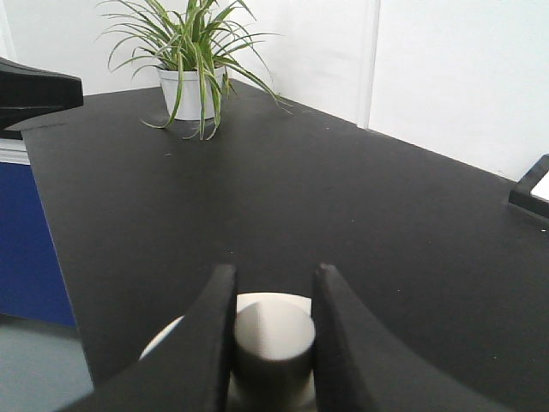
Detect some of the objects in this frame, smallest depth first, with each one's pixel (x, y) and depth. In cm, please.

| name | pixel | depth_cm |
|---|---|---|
| black plastic stand | [27, 93] | 31.8 |
| black plastic stand | [521, 196] | 67.2 |
| green potted plant | [191, 51] | 104.3 |

